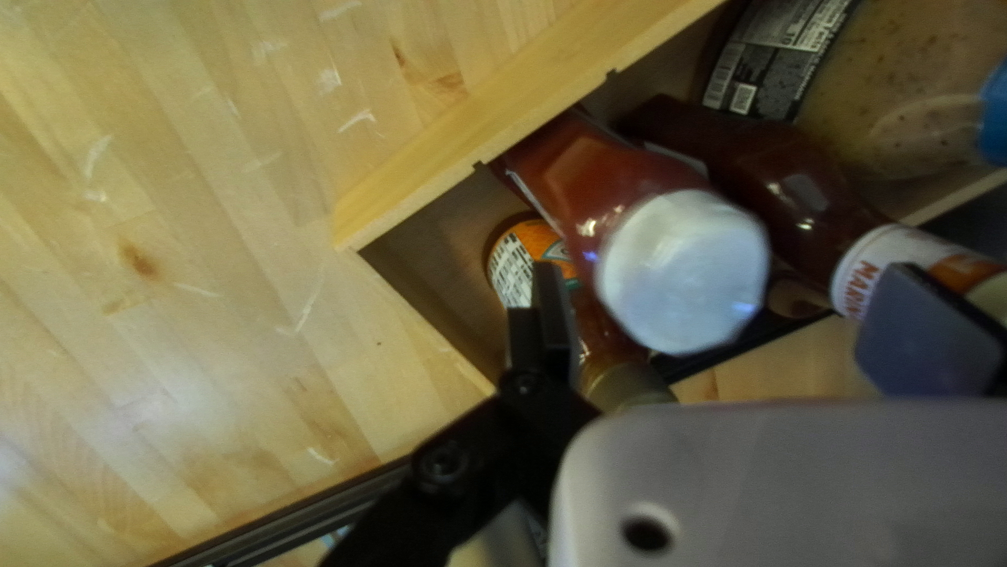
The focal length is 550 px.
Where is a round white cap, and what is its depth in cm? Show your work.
Location: (683, 262)
Opposite edges: (633, 337), (736, 206)
Size in pixels = √((736 - 633)² + (337 - 206)²) = 167 px
True size ≈ 4.8 cm
Distance = focal length × true size / size in pixels = 550 × 4.8 / 167 = 15.8 cm
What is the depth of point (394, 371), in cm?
35.4
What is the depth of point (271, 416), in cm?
34.8
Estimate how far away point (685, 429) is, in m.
0.09
